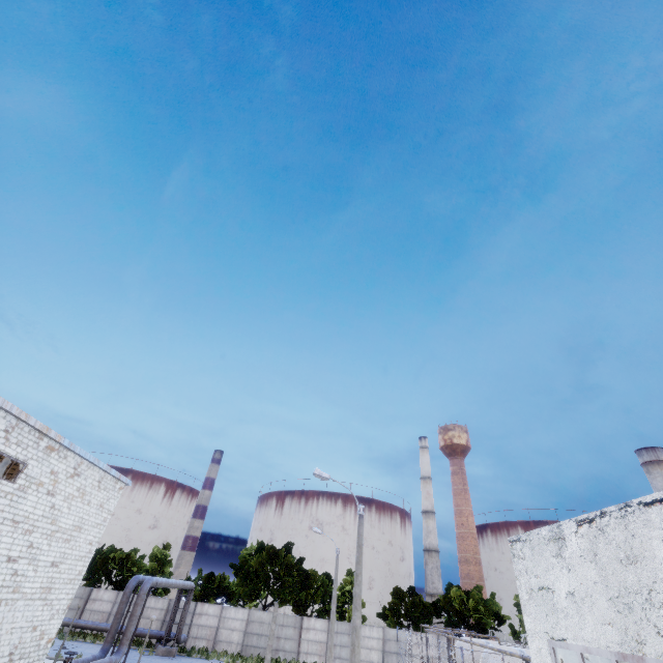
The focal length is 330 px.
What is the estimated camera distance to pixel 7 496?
17.1m

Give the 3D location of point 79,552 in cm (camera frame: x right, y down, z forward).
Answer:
(-1730, 1517, 2273)

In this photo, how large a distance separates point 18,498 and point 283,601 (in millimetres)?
31383

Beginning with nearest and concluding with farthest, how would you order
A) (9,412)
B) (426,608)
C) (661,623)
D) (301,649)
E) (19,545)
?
(661,623) < (9,412) < (19,545) < (301,649) < (426,608)

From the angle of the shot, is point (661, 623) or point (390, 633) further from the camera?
point (390, 633)

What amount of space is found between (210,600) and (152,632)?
6.08 m

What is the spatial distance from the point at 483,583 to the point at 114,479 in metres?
71.1

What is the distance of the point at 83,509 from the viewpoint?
22.7 meters

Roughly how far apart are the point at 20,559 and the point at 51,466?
4.81m

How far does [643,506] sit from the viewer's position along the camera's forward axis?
752 cm

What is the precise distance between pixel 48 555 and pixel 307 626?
27.5 metres

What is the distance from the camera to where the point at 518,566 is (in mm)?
11906

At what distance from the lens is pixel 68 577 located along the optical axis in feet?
72.3

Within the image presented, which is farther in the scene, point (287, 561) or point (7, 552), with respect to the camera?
point (287, 561)

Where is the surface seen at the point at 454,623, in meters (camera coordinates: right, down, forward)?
(14.65, 34.80, 39.56)

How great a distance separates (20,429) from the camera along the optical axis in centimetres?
1741

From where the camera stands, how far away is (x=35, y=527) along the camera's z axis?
19016mm

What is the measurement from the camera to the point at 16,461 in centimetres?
1752

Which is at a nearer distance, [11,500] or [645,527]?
[645,527]

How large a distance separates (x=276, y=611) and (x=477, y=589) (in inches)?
1033

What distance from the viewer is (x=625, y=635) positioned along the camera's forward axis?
7.62m

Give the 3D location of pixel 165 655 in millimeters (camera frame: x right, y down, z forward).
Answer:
(-14812, 28839, 29531)

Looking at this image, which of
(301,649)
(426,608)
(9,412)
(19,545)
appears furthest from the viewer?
(426,608)
